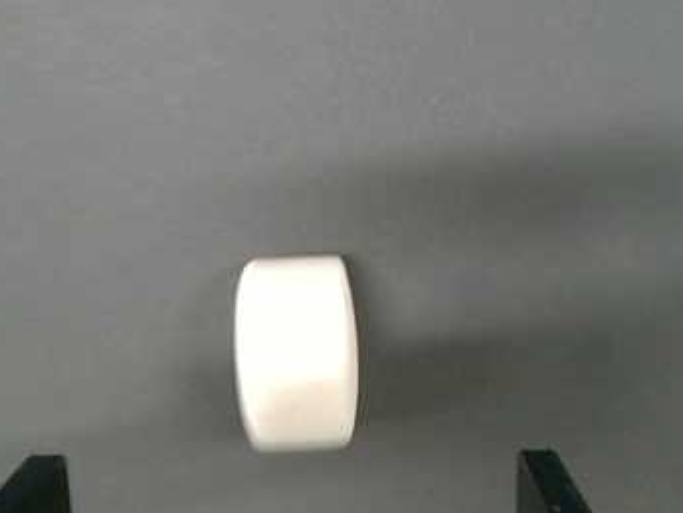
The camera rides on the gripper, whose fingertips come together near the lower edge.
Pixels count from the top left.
**Question:** Determine if the end effector, advanced 0.04 m along its pointing direction, would still be short of the bun.
**Answer:** yep

**Question:** How far is the bun from the tool's pointing line, up or down, in the wrist camera image?
**Answer:** up by 0.015 m

